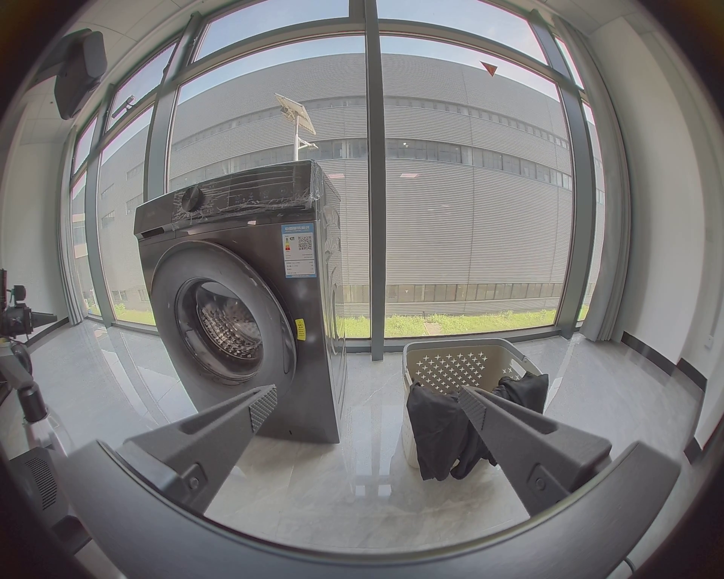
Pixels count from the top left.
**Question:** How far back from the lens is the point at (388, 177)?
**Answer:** 911 mm

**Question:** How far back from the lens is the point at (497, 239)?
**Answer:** 996 mm

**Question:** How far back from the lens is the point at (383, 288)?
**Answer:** 935 mm

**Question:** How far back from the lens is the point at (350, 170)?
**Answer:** 900 mm

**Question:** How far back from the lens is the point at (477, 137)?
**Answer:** 812 mm

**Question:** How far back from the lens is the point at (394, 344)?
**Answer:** 1134 mm

